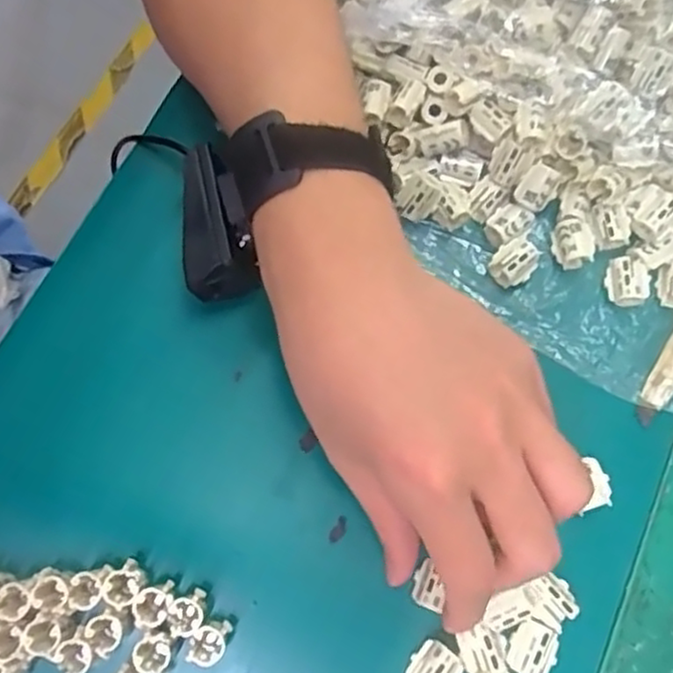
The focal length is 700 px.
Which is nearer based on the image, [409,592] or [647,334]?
[409,592]

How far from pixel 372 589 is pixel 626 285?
0.609 ft

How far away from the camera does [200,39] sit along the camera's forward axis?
34.4 centimetres

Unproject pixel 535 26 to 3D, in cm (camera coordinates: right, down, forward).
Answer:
(9.3, -14.4, 32.7)

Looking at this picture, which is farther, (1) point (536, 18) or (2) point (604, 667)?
(1) point (536, 18)

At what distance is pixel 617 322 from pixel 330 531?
0.171m

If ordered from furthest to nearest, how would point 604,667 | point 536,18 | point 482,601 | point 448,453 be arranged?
1. point 536,18
2. point 604,667
3. point 482,601
4. point 448,453

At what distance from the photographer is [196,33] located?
0.344 meters

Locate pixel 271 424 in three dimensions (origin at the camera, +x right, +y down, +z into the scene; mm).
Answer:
(-30, 41, 325)

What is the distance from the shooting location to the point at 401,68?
1.164 feet

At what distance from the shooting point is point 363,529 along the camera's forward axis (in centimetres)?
31.4

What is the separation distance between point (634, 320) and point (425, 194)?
12.0 centimetres

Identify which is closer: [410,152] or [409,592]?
[409,592]

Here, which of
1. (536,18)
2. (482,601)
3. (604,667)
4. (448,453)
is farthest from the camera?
(536,18)

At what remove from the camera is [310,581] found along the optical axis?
306mm

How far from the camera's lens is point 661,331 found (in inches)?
13.49

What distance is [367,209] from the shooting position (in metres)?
0.284

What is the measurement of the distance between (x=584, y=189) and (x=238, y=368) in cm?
19.2

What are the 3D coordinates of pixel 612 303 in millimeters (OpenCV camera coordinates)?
(136, -16, 344)

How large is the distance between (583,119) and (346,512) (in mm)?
217

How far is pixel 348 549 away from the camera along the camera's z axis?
31.0cm

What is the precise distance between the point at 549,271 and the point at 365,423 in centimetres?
15.5

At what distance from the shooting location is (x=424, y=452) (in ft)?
0.769
